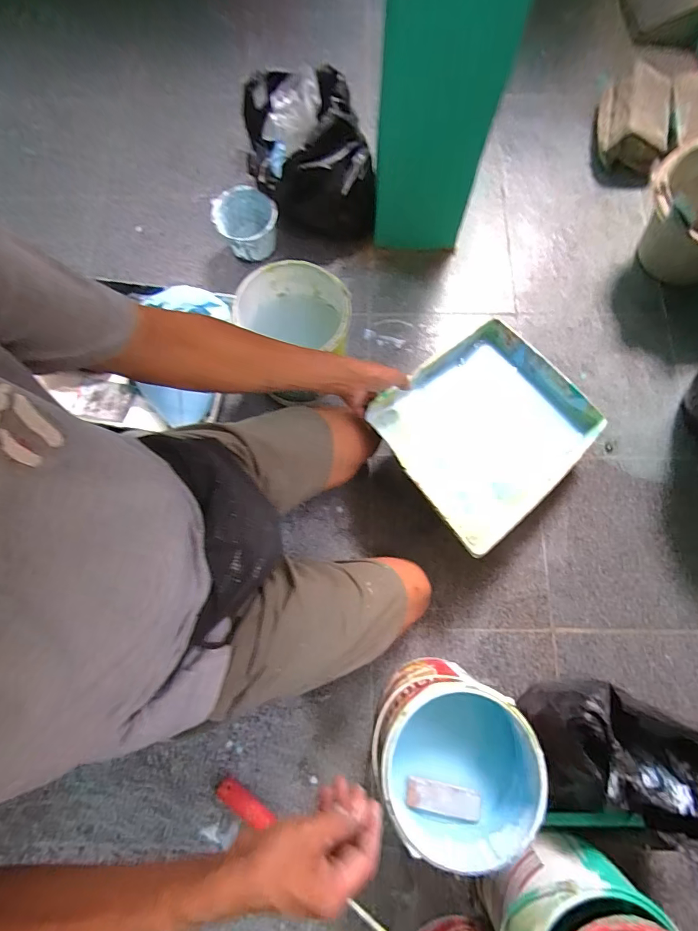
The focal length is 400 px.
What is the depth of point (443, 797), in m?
0.511
